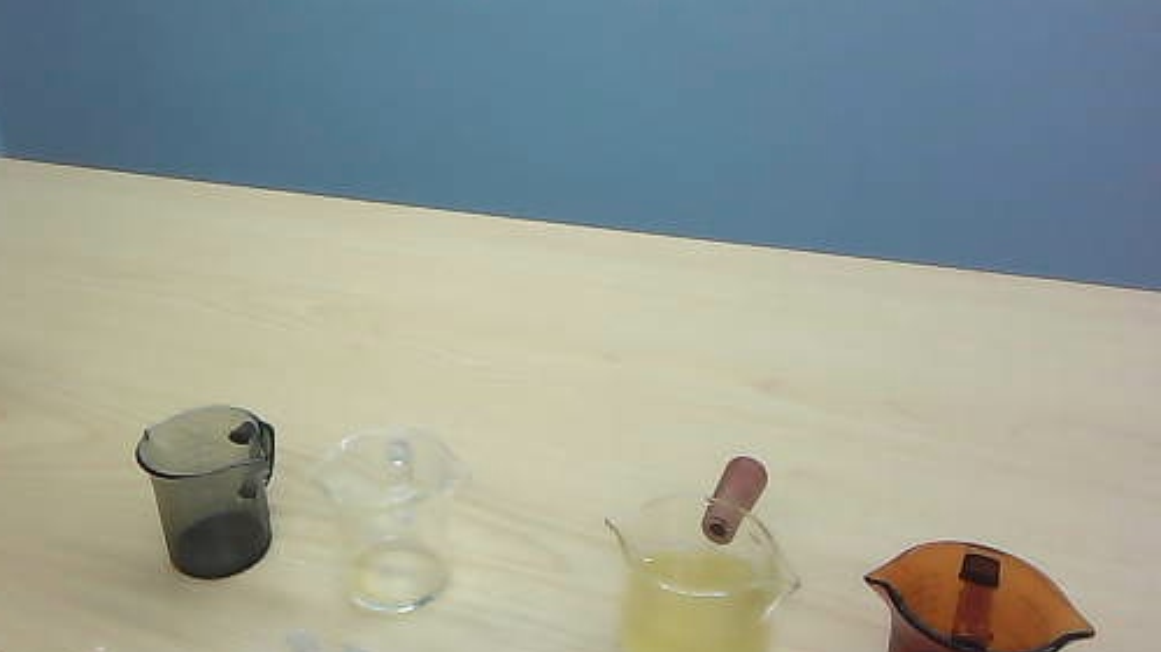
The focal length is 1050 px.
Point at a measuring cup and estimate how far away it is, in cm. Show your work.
Location: (703, 599)
Endpoints: (622, 607), (795, 587)
Apparent size = √((795 − 622)² + (607 − 587)²) = 174 px
Real size ≈ 6.7 cm
Depth = focal length × real size ÷ apparent size = 1050 × 6.7 ÷ 174 = 40.4 cm
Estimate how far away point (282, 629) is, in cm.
46.6
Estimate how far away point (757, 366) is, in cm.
63.5
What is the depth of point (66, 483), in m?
0.577
